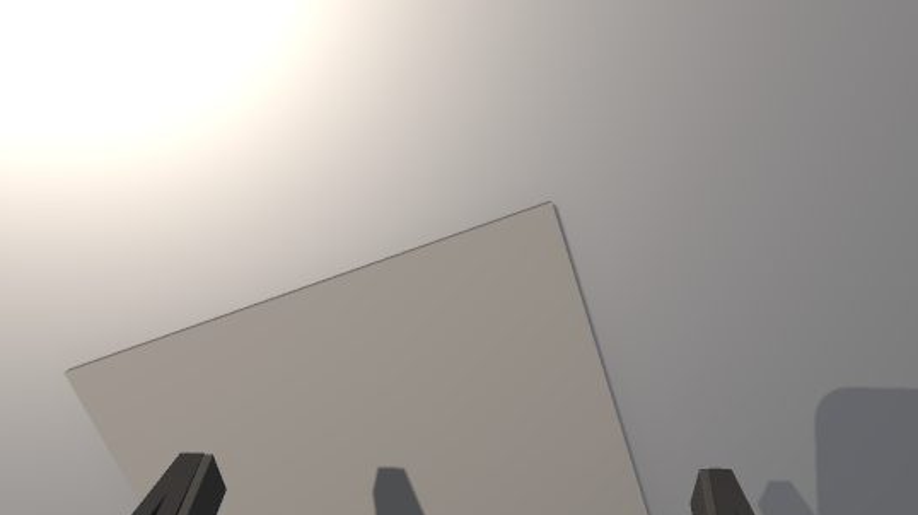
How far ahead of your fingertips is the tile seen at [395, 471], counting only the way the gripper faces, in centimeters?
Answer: 3.8 centimeters.
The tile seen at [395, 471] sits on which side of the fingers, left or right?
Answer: Left.
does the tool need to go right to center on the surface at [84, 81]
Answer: No.
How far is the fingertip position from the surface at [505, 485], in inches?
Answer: 2.6 inches.
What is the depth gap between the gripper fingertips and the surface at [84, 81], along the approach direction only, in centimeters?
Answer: 6.8 centimeters.
